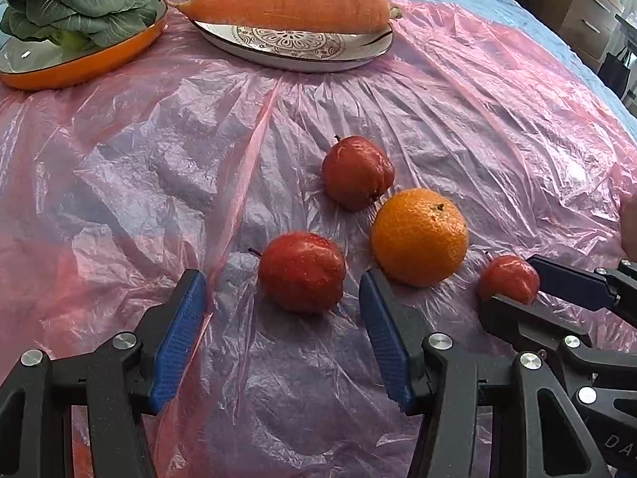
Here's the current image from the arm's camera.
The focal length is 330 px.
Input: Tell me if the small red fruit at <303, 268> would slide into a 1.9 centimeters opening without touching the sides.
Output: nope
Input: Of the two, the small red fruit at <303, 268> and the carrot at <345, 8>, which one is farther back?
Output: the carrot
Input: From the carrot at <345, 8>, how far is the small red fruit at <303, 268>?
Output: 23.3 centimeters
